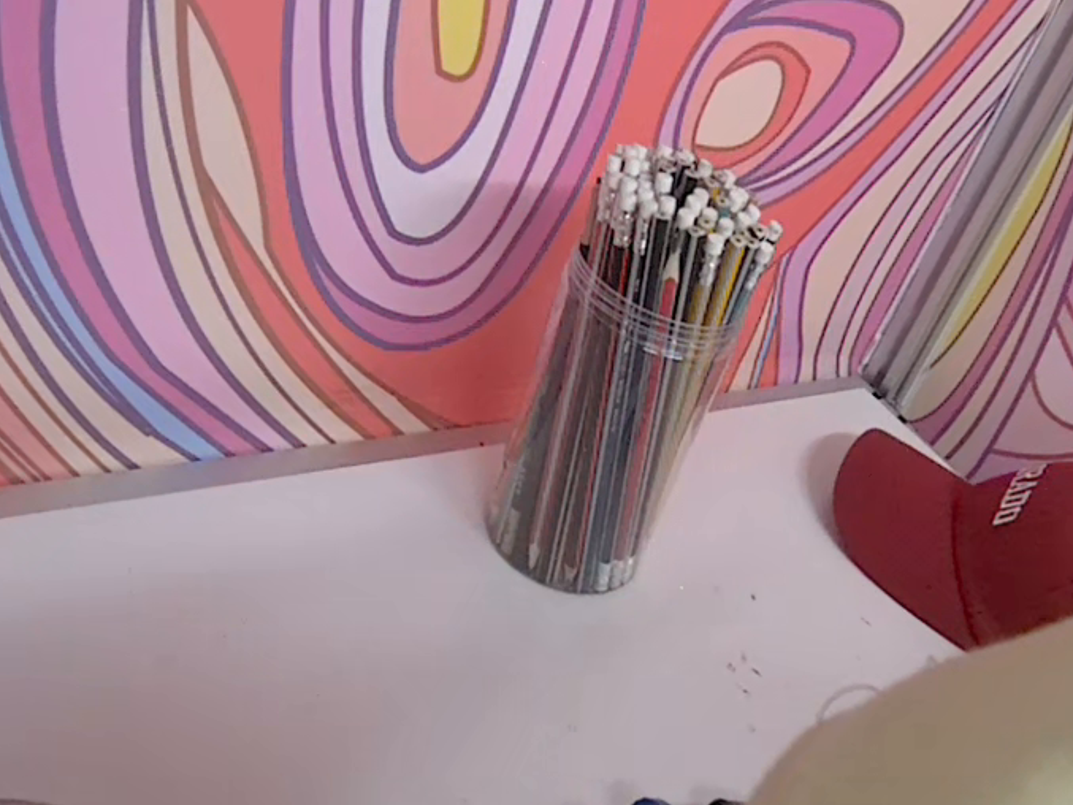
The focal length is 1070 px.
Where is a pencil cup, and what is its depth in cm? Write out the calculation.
Pixel: (628, 366)
Edges: (527, 405), (682, 453)
Span in pixels = sqrt((682 - 527)^2 + (453 - 405)^2) = 162 px
Actual span: about 7.5 cm
Distance = focal length * actual span / span in pixels = 1070 * 7.5 / 162 = 49.5 cm
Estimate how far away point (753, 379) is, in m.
0.802
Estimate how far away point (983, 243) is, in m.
0.813
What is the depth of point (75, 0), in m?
0.384
